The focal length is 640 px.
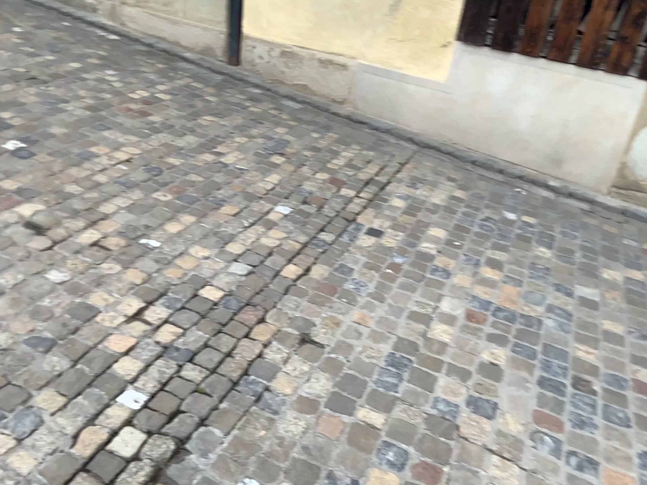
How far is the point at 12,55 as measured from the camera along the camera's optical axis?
14.2ft

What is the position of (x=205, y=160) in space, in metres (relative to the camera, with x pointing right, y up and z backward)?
(-0.64, 0.44, -3.42)

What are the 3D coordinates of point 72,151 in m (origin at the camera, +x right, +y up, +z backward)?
(-1.26, 0.46, -3.17)

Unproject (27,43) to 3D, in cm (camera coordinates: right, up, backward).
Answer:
(-220, 149, -466)

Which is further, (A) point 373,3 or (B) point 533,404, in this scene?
(A) point 373,3

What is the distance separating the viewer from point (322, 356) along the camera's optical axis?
2.20m

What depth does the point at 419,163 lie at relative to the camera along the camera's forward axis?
4.03m

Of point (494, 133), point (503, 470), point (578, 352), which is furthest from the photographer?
point (494, 133)

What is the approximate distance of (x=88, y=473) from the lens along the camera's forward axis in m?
1.60

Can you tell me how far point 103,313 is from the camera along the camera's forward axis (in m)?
2.13

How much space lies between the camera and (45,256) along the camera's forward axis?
2.34m

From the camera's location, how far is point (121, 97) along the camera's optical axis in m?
4.02

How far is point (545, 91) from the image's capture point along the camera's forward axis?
3971 mm

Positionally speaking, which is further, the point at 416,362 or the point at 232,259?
the point at 232,259

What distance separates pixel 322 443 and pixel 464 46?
304 cm

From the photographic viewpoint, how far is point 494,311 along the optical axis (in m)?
2.65

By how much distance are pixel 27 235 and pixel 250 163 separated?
1369mm

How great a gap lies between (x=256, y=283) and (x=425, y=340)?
68 cm

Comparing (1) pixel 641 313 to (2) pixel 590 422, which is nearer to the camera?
(2) pixel 590 422

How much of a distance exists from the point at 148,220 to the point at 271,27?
2.48 meters

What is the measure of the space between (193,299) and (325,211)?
1.04 m

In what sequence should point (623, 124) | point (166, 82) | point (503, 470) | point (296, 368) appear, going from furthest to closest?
point (166, 82), point (623, 124), point (296, 368), point (503, 470)

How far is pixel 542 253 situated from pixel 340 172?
1171 mm
